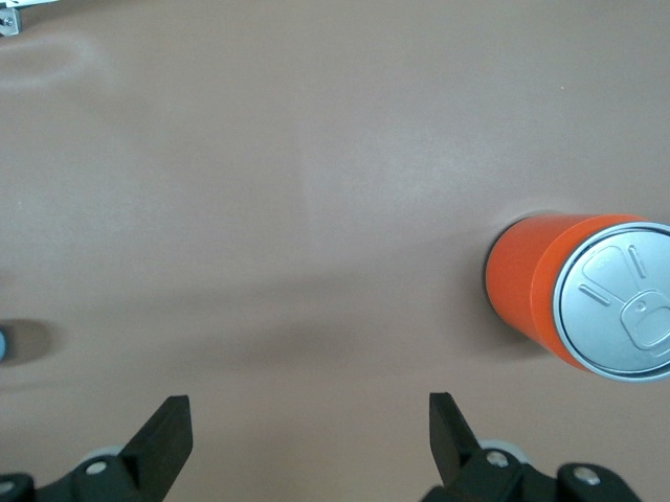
1. What's the camera's distance to the spot at (633,133)?
[A] 379 millimeters
[B] 579 millimeters
[C] 883 millimeters
[D] 249 millimeters
[B] 579 millimeters
2. Can you tell how far the spot at (573,386) is from the camera?
[A] 284 millimeters
[B] 2996 millimeters
[C] 622 millimeters
[D] 1365 millimeters
[C] 622 millimeters
3. So how far away from us is the spot at (104,272) in this picture?
[A] 648 millimeters
[B] 393 millimeters
[A] 648 millimeters
4. What's the z-distance of the spot at (348,352) from the camera?
[A] 1276 millimeters
[B] 638 millimeters
[B] 638 millimeters
5. Less than 300 millimeters between the lens and the spot at (186,70)?
[A] No
[B] Yes
[A] No
6. How far does the spot at (165,245) lie from the point of view of this shot?
[A] 637 millimeters
[B] 929 millimeters
[A] 637 millimeters
